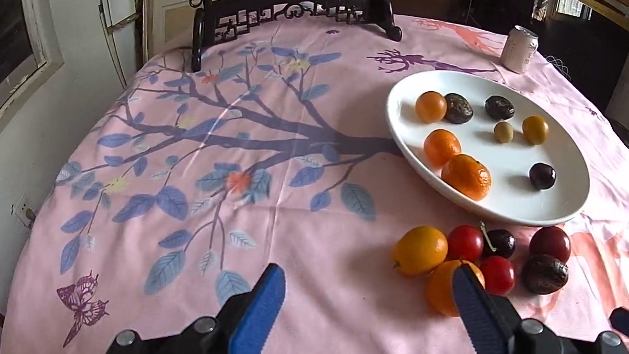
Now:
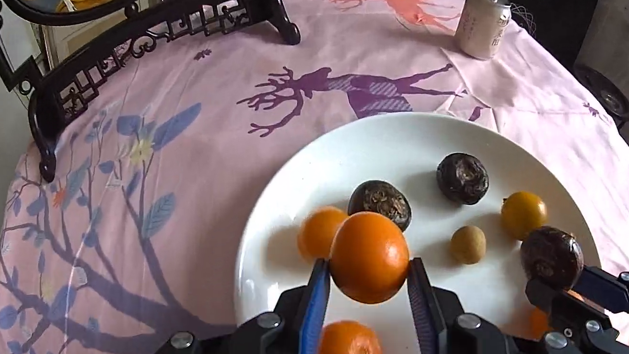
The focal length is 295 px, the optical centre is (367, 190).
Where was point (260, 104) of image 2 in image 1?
[382, 61]
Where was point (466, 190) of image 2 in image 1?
[501, 110]
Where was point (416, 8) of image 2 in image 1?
[476, 39]
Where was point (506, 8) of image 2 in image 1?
[535, 40]
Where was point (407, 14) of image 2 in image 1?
[470, 41]
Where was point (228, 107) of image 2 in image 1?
[361, 58]
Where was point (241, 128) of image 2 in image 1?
[373, 67]
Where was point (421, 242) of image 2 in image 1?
[477, 129]
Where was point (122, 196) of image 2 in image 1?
[283, 81]
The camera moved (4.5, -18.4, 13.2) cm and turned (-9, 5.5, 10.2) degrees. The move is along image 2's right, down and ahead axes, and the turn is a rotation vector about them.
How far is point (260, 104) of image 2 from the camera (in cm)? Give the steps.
Same point in image 1: (382, 61)
Lens distortion: too large to triangulate
Depth by eye: about 26.4 cm
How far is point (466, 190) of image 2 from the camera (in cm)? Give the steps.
Same point in image 1: (501, 110)
Lens distortion: too large to triangulate
Depth by eye: about 20.7 cm
